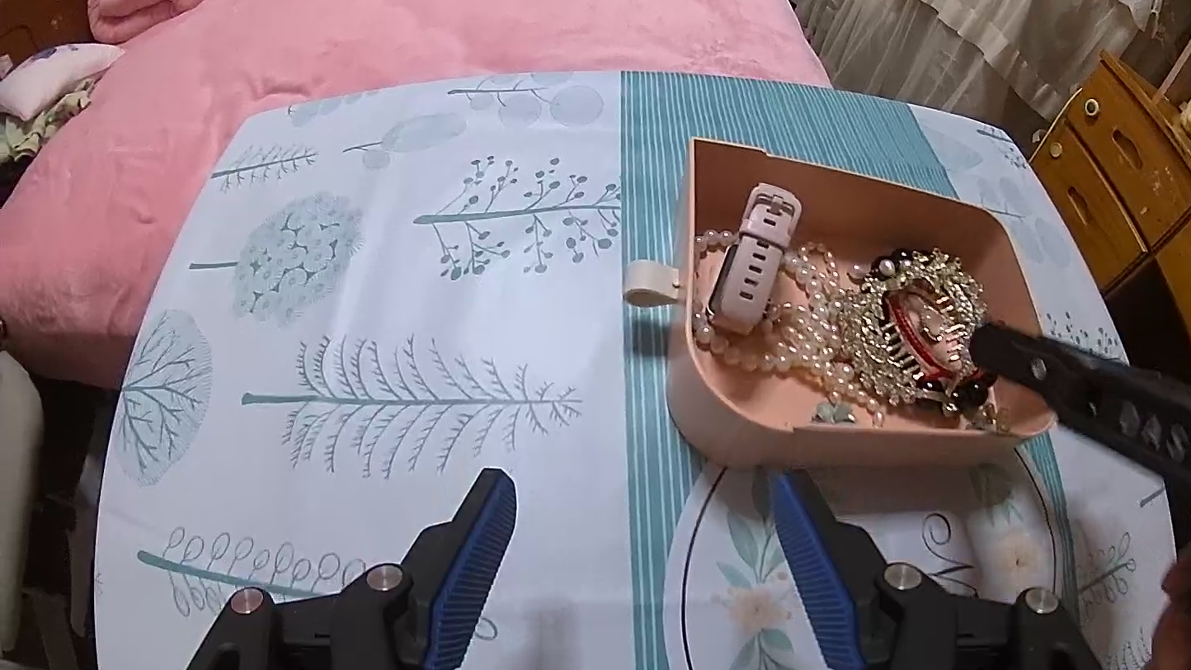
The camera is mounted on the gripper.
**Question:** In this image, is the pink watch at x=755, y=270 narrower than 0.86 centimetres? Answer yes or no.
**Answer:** no

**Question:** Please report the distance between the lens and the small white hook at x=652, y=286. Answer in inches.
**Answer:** 7.6

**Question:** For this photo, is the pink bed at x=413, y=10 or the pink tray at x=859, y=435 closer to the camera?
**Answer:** pink tray

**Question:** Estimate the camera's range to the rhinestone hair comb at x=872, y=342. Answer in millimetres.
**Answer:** 211

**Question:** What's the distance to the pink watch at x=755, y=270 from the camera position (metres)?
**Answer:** 0.180

